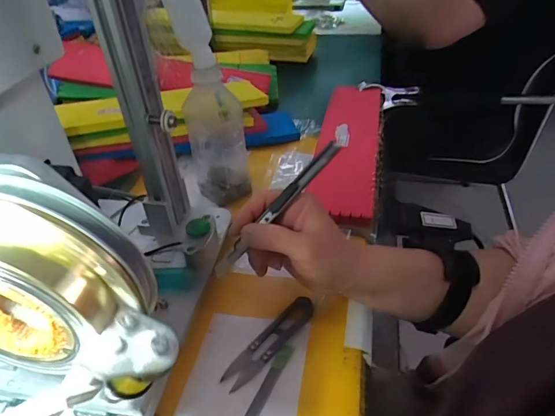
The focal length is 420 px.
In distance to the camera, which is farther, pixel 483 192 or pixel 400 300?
pixel 483 192

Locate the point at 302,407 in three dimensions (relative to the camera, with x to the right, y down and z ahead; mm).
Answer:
(19, 147, 309)

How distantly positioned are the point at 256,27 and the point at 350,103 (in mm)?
255

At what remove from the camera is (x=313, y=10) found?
3.500ft

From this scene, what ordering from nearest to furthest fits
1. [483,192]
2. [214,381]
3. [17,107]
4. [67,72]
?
[214,381]
[17,107]
[67,72]
[483,192]

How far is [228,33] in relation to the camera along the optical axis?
0.810 meters

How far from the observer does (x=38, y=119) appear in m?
0.434

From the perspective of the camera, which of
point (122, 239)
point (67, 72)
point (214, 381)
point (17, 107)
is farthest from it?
point (67, 72)

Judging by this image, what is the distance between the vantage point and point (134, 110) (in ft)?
1.219

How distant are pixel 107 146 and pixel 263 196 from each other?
30.2cm

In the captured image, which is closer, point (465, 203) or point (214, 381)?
point (214, 381)

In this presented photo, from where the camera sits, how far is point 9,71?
33.8cm

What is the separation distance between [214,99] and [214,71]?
1.15 inches

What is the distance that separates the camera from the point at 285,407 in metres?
0.309

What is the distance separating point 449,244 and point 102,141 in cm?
43.4

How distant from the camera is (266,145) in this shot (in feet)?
1.938

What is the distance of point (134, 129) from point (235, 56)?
442 mm

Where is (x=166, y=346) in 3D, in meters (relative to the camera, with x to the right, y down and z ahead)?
(-0.056, 0.070, 0.212)

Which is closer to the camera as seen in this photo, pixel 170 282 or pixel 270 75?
pixel 170 282

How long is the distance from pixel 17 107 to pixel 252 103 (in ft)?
0.945

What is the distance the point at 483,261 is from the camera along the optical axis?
397mm

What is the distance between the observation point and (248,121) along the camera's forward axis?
588 millimetres

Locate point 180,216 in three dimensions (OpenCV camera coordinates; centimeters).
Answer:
(-10.6, 0.9, 45.9)
